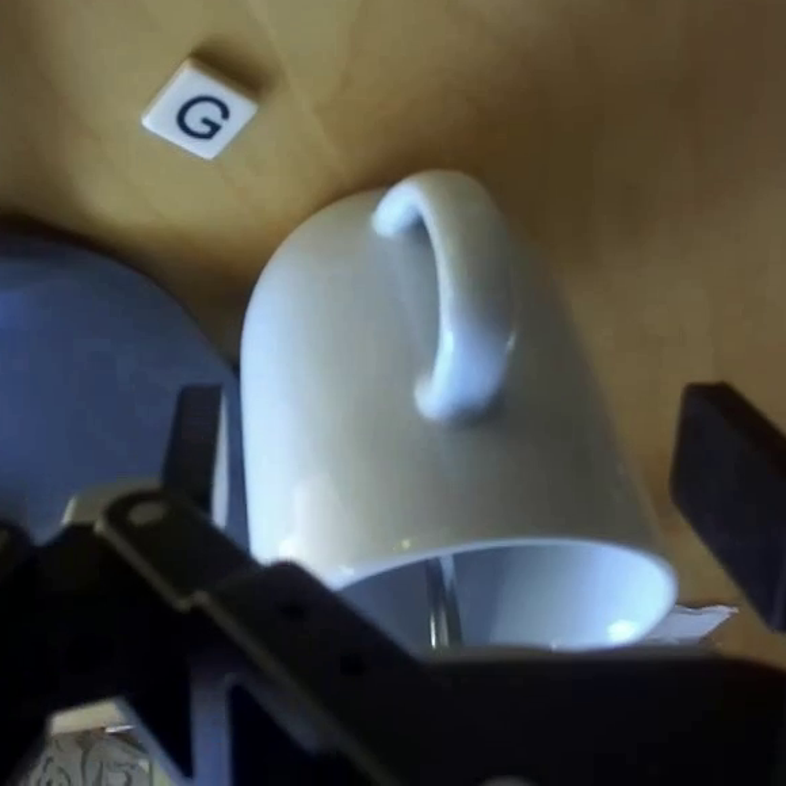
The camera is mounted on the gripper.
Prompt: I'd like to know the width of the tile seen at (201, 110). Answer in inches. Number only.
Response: 0.7

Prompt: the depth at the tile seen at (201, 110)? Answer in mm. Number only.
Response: 204

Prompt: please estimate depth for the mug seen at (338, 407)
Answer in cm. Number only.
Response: 19.0

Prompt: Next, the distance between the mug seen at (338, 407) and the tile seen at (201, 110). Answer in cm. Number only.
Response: 6.7

